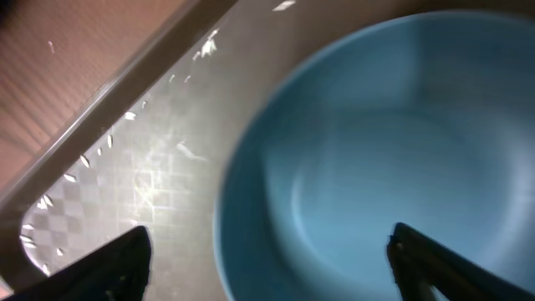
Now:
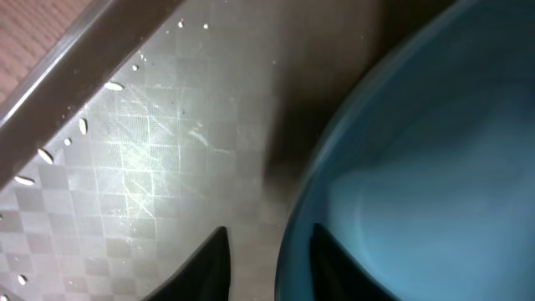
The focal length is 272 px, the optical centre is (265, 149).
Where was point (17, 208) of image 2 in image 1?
[62, 197]
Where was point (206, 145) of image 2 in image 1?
[189, 154]
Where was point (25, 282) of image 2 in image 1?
[62, 254]
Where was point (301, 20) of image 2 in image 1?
[248, 72]
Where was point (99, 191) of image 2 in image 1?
[116, 185]
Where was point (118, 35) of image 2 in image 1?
[134, 84]
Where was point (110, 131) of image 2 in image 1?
[127, 145]
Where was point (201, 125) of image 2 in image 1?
[186, 140]
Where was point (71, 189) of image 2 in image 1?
[99, 185]
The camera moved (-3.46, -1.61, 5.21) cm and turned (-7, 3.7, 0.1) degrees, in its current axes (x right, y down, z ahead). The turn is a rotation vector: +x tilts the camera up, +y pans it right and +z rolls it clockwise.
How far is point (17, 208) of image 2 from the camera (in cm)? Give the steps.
Same point in image 1: (62, 197)
Lens distortion: small
Corrected for the turn = (62, 197) rotated by (7, -3.7, -0.1) degrees = (37, 165)
Parallax in y = 165 - 208 = -43 px
Pixels from centre = 165 - 149 = 16 px
Depth = (focal length · move down - pixels from centre · move ahead) / parallax = (272 · (-1.61) - 16 · 5.21) / (-43) = (-437.92 - 83.36) / (-43) = -521.28 / (-43) = 12.1 cm
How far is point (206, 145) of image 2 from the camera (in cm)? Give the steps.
Same point in image 1: (189, 154)
Lens distortion: small
Corrected for the turn = (189, 154) rotated by (7, -3.7, -0.1) degrees = (169, 121)
Parallax in x = 169 - 206 = -37 px
Pixels from centre = 169 - 265 = -96 px
Depth = (focal length · move right - pixels from centre · move ahead) / parallax = (272 · (-3.46) - (-96) · 5.21) / (-37) = (-941.12 - (-500.16)) / (-37) = -440.96 / (-37) = 11.9 cm
